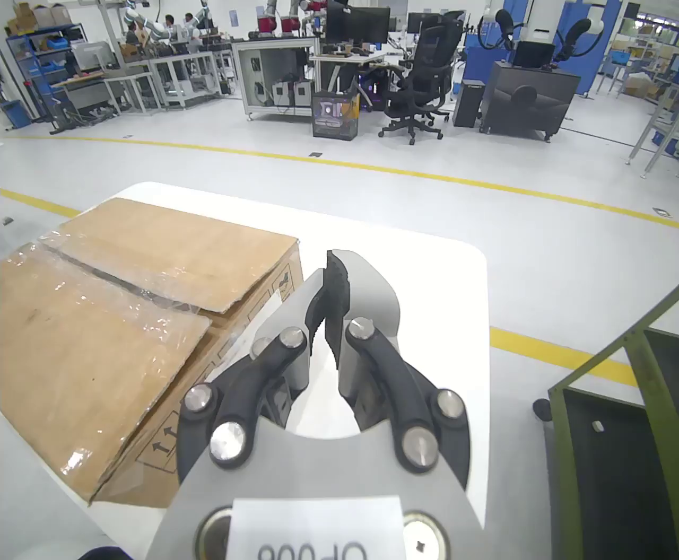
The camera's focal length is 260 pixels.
* **true distance point (54, 199) to the box located at (122, 302):** 2.88 metres.
* **point (108, 235) z distance from camera:** 0.28 metres.
* **point (445, 303) depth estimate:** 0.41 metres.
